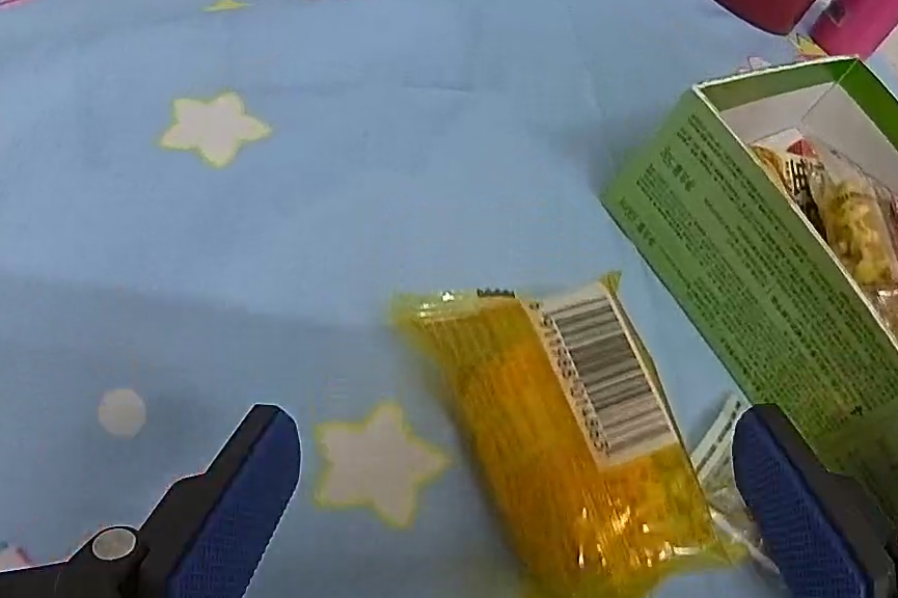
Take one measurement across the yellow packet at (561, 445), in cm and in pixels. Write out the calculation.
Actual span ≈ 5.3 cm
Opposite edges: (481, 475), (667, 406)
Apparent span = √((667 - 481)² + (475 - 406)²) = 198 px
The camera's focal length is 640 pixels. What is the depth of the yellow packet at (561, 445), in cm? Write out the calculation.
Depth = focal length × actual span / apparent span = 640 × 5.3 / 198 = 17.1 cm
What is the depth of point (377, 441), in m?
0.173
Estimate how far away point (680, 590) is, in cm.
18.0
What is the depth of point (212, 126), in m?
0.211
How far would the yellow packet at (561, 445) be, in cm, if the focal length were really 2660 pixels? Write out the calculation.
Depth = focal length × actual span / apparent span = 2660 × 5.3 / 198 = 71.2 cm
